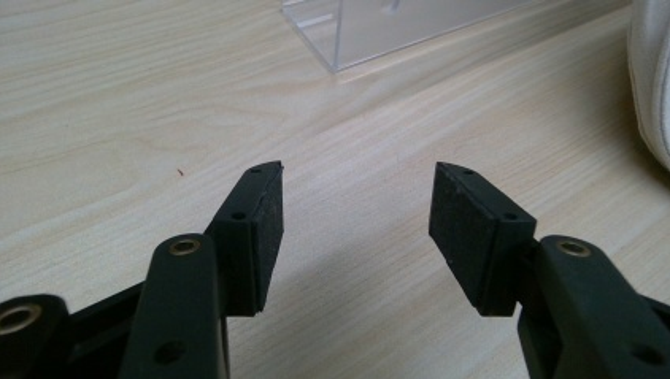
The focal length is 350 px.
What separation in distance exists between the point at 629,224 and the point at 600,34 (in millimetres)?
143

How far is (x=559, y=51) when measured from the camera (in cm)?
20.9

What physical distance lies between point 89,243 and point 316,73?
127 mm

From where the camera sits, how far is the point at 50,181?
13.8 centimetres

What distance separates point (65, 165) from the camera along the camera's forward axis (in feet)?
0.47

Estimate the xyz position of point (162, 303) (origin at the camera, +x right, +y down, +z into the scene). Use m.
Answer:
(-0.028, 0.019, 0.056)

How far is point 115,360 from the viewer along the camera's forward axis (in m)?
0.06

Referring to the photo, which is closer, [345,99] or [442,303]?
[442,303]

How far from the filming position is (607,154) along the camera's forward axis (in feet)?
0.56

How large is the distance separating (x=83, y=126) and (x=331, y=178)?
0.11m

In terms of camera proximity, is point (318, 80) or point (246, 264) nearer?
point (246, 264)

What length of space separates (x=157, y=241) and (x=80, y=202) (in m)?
0.04

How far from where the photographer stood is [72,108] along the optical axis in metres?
0.16

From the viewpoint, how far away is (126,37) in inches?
7.24

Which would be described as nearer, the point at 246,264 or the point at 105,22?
the point at 246,264

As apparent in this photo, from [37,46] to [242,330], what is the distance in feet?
0.59

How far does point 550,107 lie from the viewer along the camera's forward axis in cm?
18.4

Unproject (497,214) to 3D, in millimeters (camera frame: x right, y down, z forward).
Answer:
(35, 6, 75)

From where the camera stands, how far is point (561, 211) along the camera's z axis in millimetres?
151

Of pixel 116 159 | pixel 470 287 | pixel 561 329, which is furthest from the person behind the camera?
pixel 116 159

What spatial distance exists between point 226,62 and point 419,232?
131 mm

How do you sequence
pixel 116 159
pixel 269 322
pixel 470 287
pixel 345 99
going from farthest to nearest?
pixel 345 99 → pixel 116 159 → pixel 269 322 → pixel 470 287

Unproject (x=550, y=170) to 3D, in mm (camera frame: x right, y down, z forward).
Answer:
(102, -9, 162)
